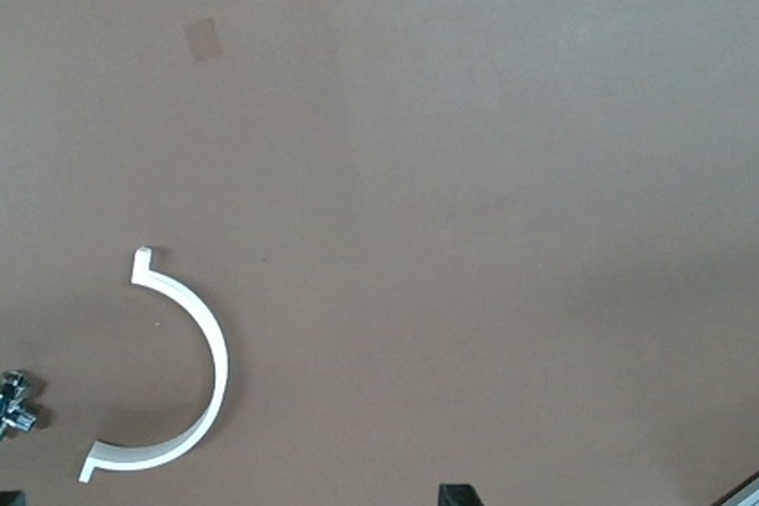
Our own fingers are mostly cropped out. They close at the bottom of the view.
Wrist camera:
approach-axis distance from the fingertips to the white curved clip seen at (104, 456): 380 mm
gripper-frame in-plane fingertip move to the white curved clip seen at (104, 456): left by 131 mm, down by 144 mm
